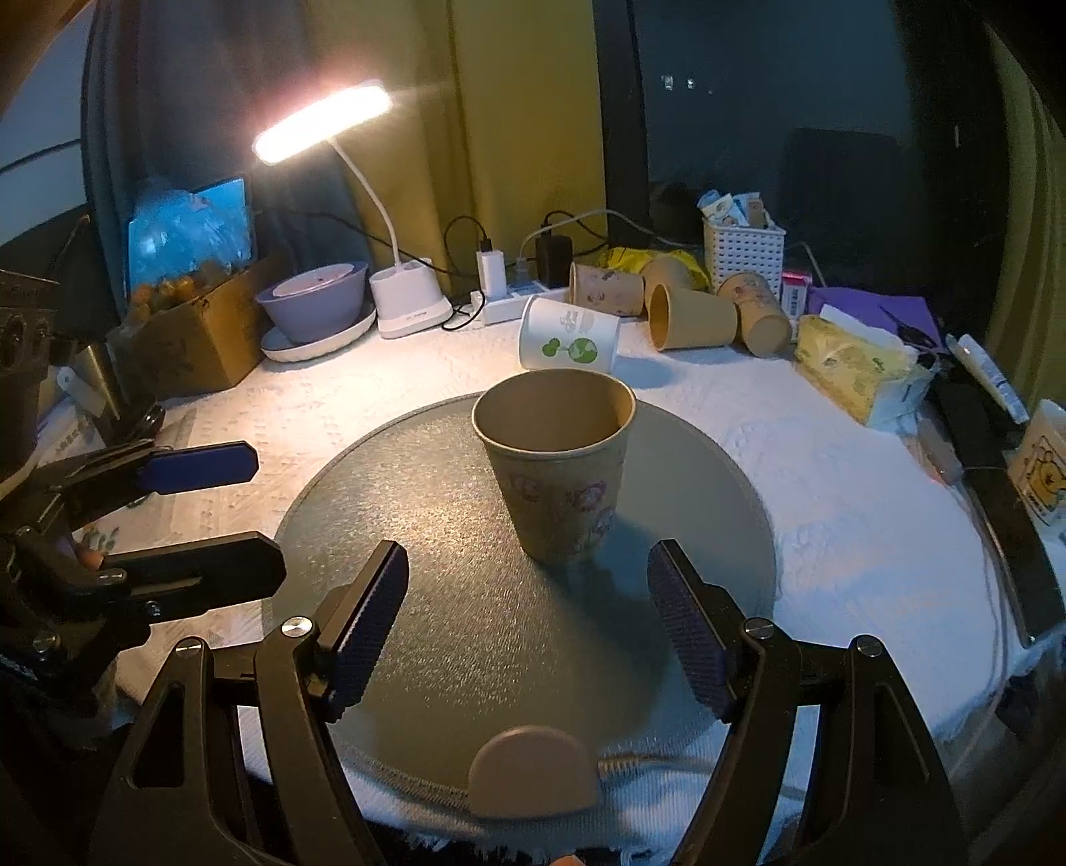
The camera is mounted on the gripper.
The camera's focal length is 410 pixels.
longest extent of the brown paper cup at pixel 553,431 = 3.6 inches.
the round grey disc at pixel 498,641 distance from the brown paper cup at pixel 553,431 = 4.4 inches.
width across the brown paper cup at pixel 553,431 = 2.4 inches.
